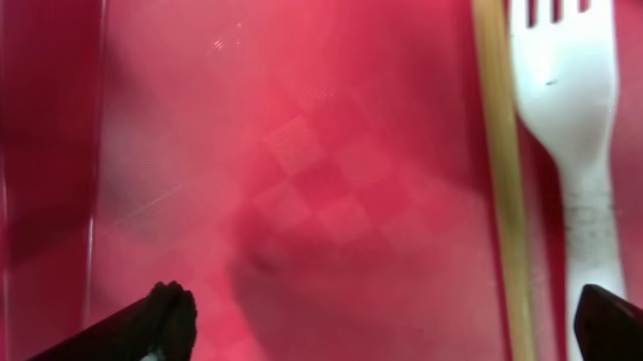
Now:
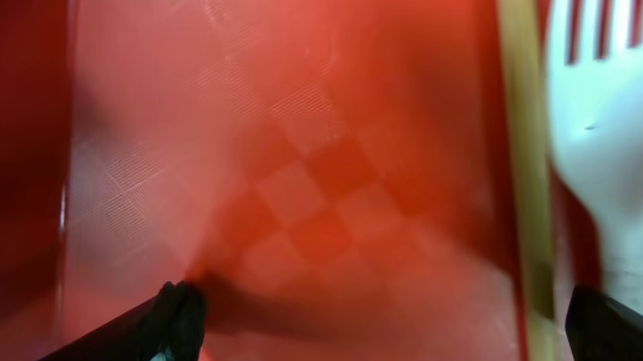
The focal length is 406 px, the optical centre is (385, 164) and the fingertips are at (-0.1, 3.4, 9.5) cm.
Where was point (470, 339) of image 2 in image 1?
[453, 275]
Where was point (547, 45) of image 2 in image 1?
[510, 11]
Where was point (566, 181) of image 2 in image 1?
[530, 128]
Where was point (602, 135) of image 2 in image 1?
[559, 89]
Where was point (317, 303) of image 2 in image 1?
[320, 245]
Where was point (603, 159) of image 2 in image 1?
[561, 110]
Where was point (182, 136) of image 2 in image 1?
[199, 96]
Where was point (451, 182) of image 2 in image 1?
[433, 131]
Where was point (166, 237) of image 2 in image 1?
[186, 186]
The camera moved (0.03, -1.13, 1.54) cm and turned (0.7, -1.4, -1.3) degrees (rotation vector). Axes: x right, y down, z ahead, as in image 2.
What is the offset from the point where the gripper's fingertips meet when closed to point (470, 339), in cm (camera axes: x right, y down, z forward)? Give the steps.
Same point in image 1: (453, 275)
Lens distortion: small
Without the rotation = (453, 275) rotated by (-0.7, 1.4, 1.3) degrees = (461, 282)
Disparity in y = 282 - 339 = -57 px
Pixels from centre = 282 - 164 = 118 px
Depth = (focal length · move down - pixels from centre · move ahead) / disparity = (406 · (-1.13) - 118 · 1.54) / (-57) = (-458.78 - 181.72) / (-57) = -640.5 / (-57) = 11.2 cm
Right of the camera = (x - centre x) · depth / focal length = (470 - 385) · 11.2 / 406 = 2.3 cm
Down from the camera = (y - centre y) · depth / focal length = (339 - 164) · 11.2 / 406 = 4.8 cm
From the fingertips = (right, down, depth) - fingertips = (2.3, 4.8, 11.2) - (-0.1, 3.4, 9.5) = (2.4, 1.4, 1.7) cm
Between the fingers? no
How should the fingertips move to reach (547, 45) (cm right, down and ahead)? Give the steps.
Same point in image 1: (510, 11)
Lens distortion: small
Without the rotation = (510, 11) rotated by (-0.7, 1.4, 1.3) degrees = (524, 18)
Disparity in y = 18 - 45 = -27 px
Pixels from centre = 18 - 164 = -146 px
Depth = (focal length · move down - pixels from centre · move ahead) / disparity = (406 · (-1.13) - (-146) · 1.54) / (-27) = (-458.78 - (-224.84)) / (-27) = -233.94 / (-27) = 8.7 cm
Right of the camera = (x - centre x) · depth / focal length = (547 - 385) · 8.7 / 406 = 3.5 cm
Down from the camera = (y - centre y) · depth / focal length = (45 - 164) · 8.7 / 406 = -2.5 cm
From the fingertips = (right, down, depth) - fingertips = (3.5, -2.5, 8.7) - (-0.1, 3.4, 9.5) = (3.6, -5.9, -0.8) cm
Between the fingers? no
